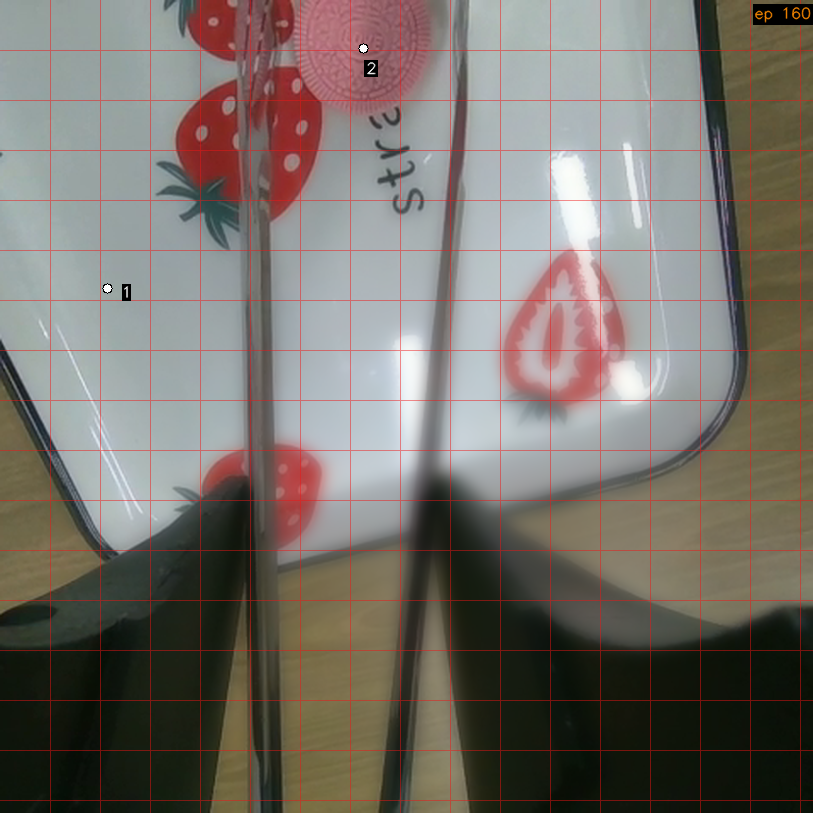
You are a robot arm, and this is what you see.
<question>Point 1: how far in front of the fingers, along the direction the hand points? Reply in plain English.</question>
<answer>4.4 inches.</answer>
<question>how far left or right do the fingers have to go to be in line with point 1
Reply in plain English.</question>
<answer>Estimate: 3.5 inches left.</answer>
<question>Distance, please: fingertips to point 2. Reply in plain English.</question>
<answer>About 6.0 inches.</answer>
